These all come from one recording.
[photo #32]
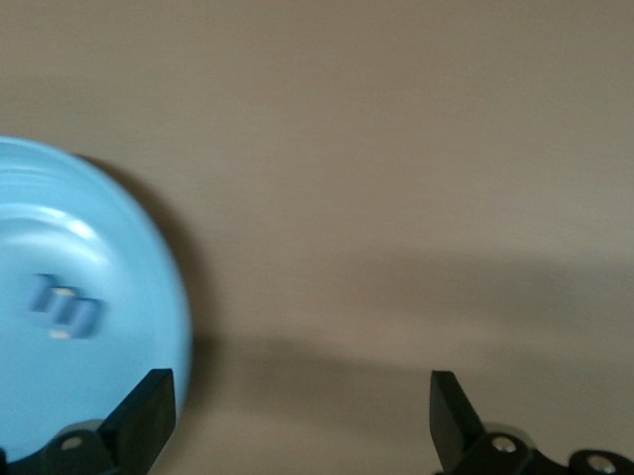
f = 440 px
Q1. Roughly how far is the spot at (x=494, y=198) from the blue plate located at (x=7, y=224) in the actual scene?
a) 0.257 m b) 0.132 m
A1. a

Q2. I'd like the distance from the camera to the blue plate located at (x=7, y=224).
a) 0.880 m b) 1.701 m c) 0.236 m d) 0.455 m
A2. c

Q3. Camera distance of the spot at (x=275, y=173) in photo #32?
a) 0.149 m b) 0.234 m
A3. b

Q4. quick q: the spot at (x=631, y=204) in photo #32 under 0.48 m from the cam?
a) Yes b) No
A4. a

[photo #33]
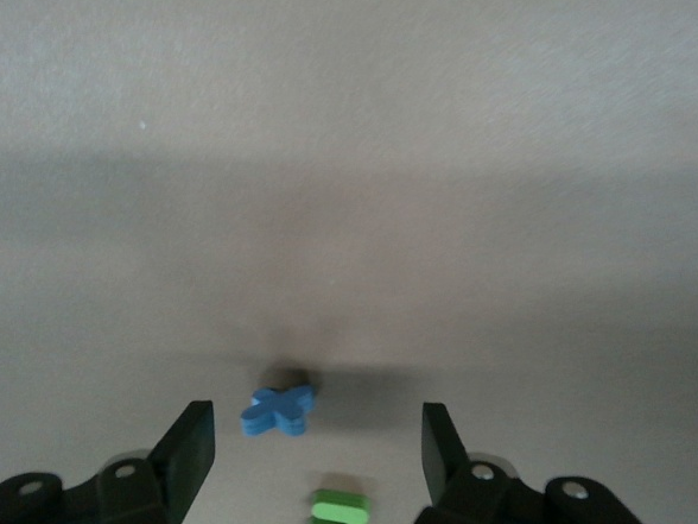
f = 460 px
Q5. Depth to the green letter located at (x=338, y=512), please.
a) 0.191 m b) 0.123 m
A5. a

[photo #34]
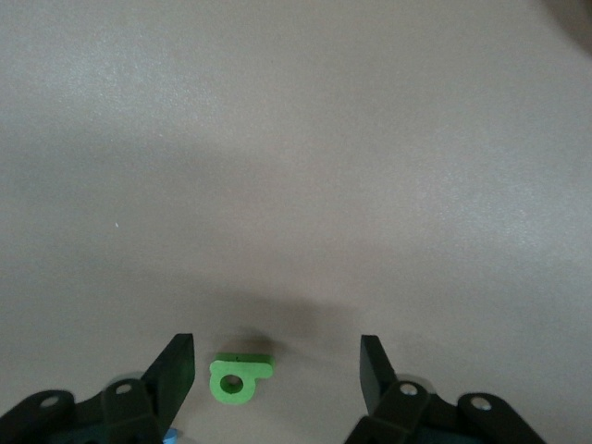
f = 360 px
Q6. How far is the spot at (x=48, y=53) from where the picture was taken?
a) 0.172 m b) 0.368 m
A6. a

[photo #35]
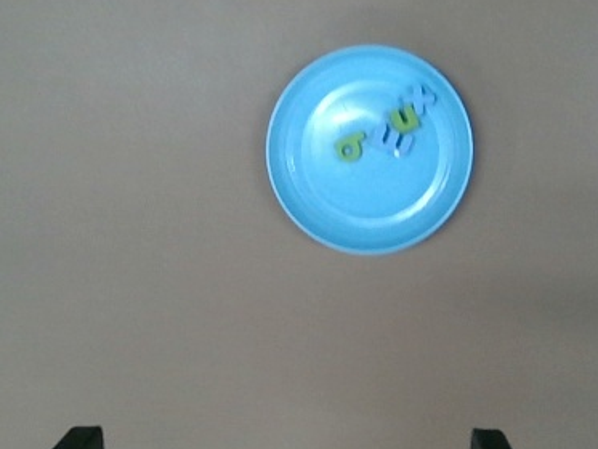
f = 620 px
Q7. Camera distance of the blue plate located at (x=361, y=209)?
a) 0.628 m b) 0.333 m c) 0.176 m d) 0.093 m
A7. a

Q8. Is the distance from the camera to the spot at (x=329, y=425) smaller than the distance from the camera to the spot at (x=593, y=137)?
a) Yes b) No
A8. b

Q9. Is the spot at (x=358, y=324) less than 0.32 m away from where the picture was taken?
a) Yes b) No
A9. b

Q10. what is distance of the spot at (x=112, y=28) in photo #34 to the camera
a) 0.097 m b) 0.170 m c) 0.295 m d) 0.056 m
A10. b

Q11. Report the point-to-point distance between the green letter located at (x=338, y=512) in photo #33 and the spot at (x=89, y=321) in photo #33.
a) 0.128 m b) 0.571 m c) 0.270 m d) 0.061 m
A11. a

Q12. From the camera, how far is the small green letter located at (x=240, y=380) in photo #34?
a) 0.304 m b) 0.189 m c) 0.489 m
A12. b

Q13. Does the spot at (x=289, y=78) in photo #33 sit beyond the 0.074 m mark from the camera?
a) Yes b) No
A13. a

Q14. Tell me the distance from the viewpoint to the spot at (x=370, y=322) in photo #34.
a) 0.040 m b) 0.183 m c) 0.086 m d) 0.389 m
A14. b

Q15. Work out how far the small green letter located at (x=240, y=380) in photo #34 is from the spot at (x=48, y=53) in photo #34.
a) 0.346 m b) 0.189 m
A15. b

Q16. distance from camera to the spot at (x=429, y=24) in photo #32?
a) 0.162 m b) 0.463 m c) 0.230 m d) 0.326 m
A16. c

